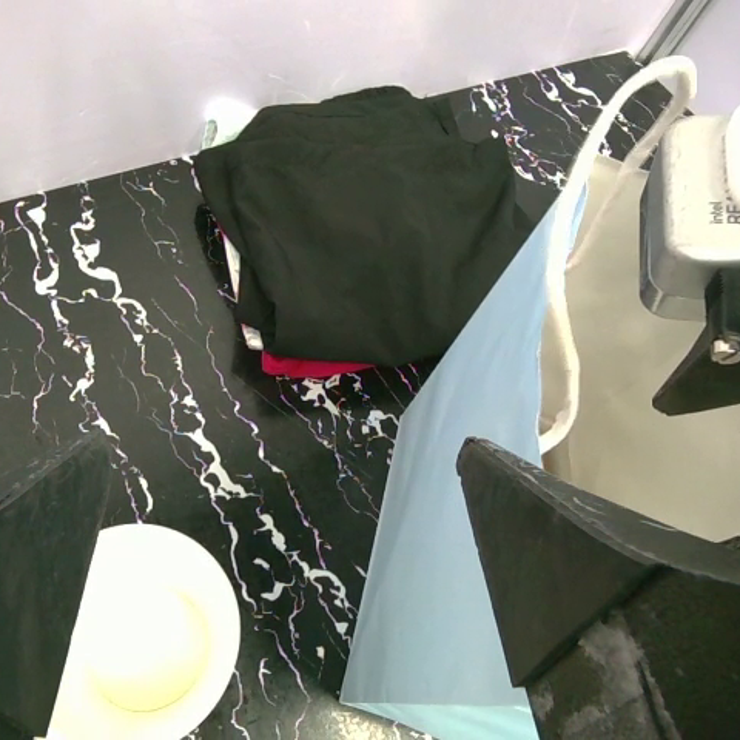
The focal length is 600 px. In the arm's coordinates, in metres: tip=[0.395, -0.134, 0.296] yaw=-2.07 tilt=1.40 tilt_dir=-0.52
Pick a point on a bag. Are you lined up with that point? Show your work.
Bag: at (426, 669)
Spot straight below the gripper: (237, 621)
Offset right in the image: about 0.073 m
Offset up in the image: about -0.039 m
Image right, in the arm's axes = (cos(yaw), sin(yaw)) = (cos(-2.07), sin(-2.07)) = (-0.479, -0.878)
Image up, in the arm's axes = (-sin(yaw), cos(yaw)) = (0.878, -0.479)
Move = offset right * image right + offset up * image up = 0.073 * (-0.479, -0.878) + (-0.039) * (0.878, -0.479) = (-0.069, -0.045) m
New position = tip + move = (0.395, -0.134) + (-0.069, -0.045) = (0.326, -0.179) m
Length of the move = sqrt((-0.069)^2 + (-0.045)^2) = 0.082 m
Lined up (within 0.02 m)? 0.082 >= 0.02, so no
